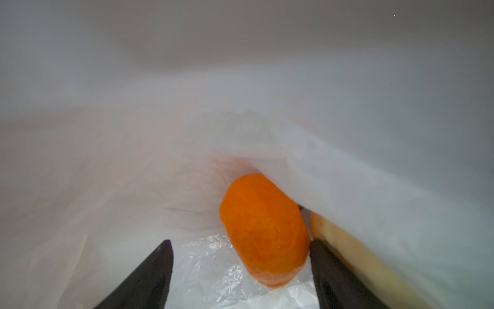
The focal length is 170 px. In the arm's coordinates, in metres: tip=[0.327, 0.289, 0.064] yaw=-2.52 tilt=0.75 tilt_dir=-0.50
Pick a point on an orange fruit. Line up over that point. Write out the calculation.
Orange fruit: pixel (263, 227)
Spot straight below the gripper: (243, 250)
Offset right in the image: about 0.012 m
Offset up in the image: about 0.013 m
Image right, in the arm's axes = (cos(yaw), sin(yaw)) = (cos(-2.52), sin(-2.52)) = (-0.813, -0.582)
Image up, in the arm's axes = (-sin(yaw), cos(yaw)) = (0.582, -0.813)
Move = offset right * image right + offset up * image up = 0.012 * (-0.813, -0.582) + 0.013 * (0.582, -0.813) = (-0.002, -0.018) m
New position = tip + move = (0.327, 0.289) + (-0.002, -0.018) = (0.325, 0.271) m
Length of the move = sqrt((-0.002)^2 + (-0.018)^2) = 0.018 m
Lined up before moving (within 0.02 m)? 0.018 < 0.02, so yes
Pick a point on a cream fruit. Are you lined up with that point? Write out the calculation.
Cream fruit: pixel (345, 246)
Spot straight below the gripper: (243, 250)
Offset right in the image: about 0.049 m
Offset up in the image: about 0.008 m
Image right, in the arm's axes = (cos(yaw), sin(yaw)) = (cos(-2.52), sin(-2.52)) = (-0.813, -0.582)
Image up, in the arm's axes = (-sin(yaw), cos(yaw)) = (0.582, -0.813)
Move = offset right * image right + offset up * image up = 0.049 * (-0.813, -0.582) + 0.008 * (0.582, -0.813) = (-0.035, -0.035) m
New position = tip + move = (0.327, 0.289) + (-0.035, -0.035) = (0.292, 0.254) m
Length of the move = sqrt((-0.035)^2 + (-0.035)^2) = 0.049 m
Lined up (within 0.02 m)? 0.049 >= 0.02, so no
